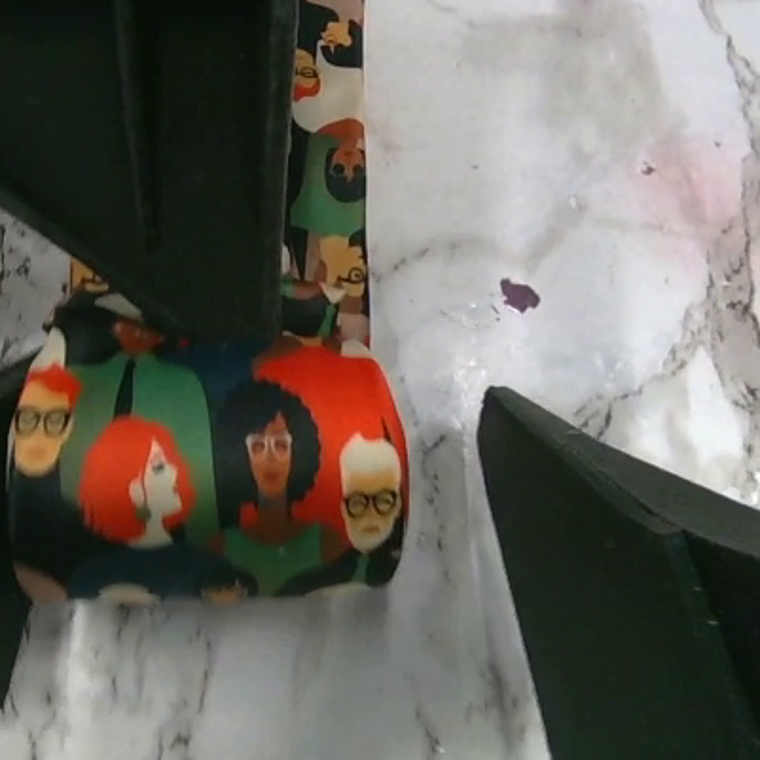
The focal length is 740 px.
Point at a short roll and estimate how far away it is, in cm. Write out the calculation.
Pixel: (203, 476)
Edge pixels: (7, 446), (409, 456)
Apparent size = √((409 − 7)² + (456 − 446)²) = 402 px
Physical size ≈ 6.4 cm
Depth = focal length × physical size / apparent size = 740 × 6.4 / 402 = 11.8 cm
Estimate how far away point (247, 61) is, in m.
0.12
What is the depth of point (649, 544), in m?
0.08
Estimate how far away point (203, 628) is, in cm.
15.1
